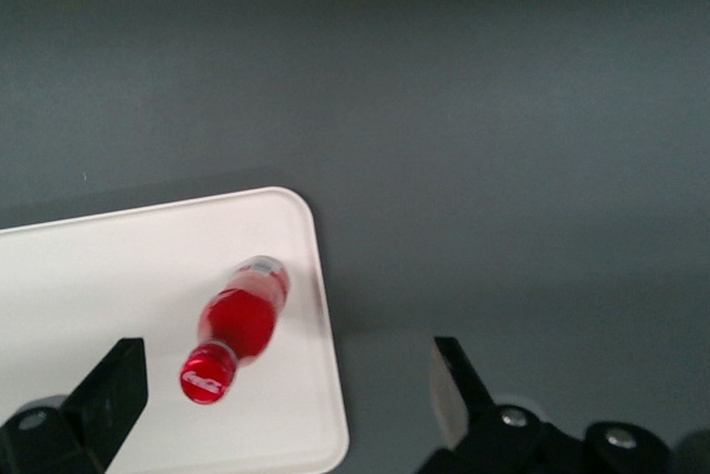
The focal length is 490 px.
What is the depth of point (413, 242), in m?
0.42
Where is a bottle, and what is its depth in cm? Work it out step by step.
Pixel: (239, 318)
Edges: (204, 307), (262, 351)
Apparent size = sqrt((262 - 204)^2 + (351 - 307)^2) = 73 px
Real size ≈ 4.6 cm
Depth = focal length * real size / apparent size = 490 * 4.6 / 73 = 30.9 cm
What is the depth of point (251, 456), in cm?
43.6
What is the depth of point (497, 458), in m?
0.08
